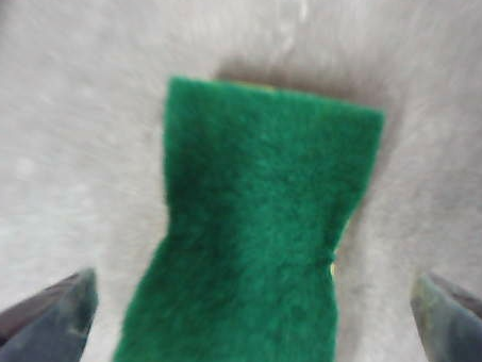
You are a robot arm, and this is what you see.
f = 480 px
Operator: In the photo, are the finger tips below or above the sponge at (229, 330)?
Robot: Above
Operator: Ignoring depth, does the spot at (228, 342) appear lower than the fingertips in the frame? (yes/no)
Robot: Yes
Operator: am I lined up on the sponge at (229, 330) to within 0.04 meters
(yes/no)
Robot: Yes
